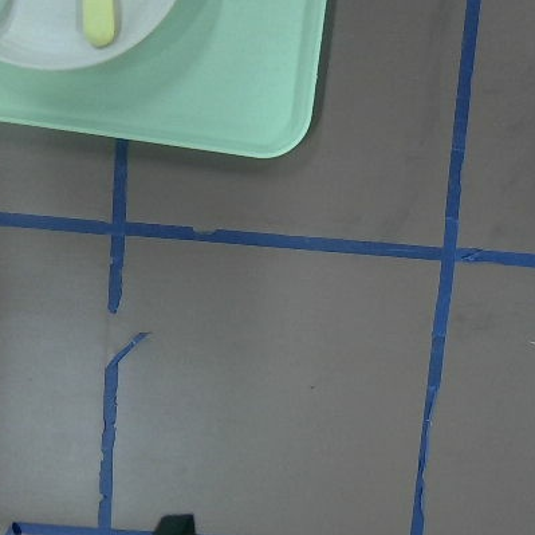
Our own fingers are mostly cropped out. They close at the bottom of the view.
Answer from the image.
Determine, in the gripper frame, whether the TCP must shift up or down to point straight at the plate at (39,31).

Up.

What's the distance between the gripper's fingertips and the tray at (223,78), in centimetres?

37.1 centimetres.

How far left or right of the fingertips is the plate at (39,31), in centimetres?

22.4 centimetres to the left.

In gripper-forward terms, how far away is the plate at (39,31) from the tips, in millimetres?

301 millimetres.

